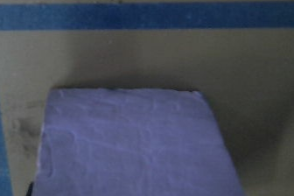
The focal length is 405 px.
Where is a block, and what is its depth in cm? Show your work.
Location: (133, 177)
Edge pixels: (36, 174), (236, 174)
Size in pixels = 236 − 36 = 200 px
Actual size ≈ 5.8 cm
Distance from the camera = focal length × actual size / size in pixels = 405 × 5.8 / 200 = 11.7 cm
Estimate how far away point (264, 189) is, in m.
0.179
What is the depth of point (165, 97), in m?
0.147
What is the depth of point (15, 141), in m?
0.168
